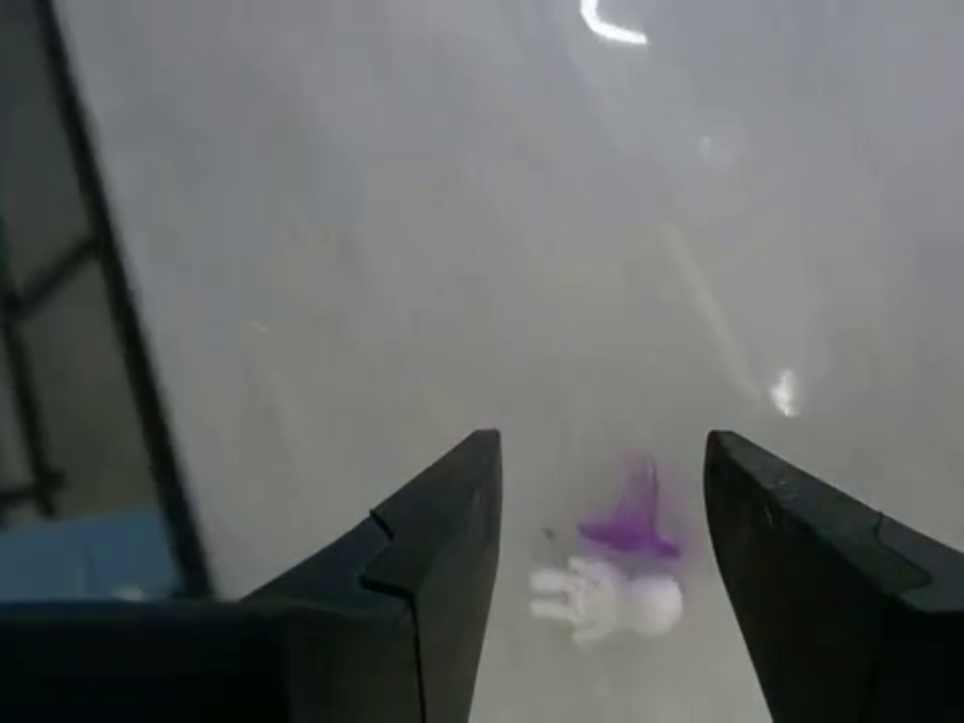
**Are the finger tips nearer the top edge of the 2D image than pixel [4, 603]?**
yes

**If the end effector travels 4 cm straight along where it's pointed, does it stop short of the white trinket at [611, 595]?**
no

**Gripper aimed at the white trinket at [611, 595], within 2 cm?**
no

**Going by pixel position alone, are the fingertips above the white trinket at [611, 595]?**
yes

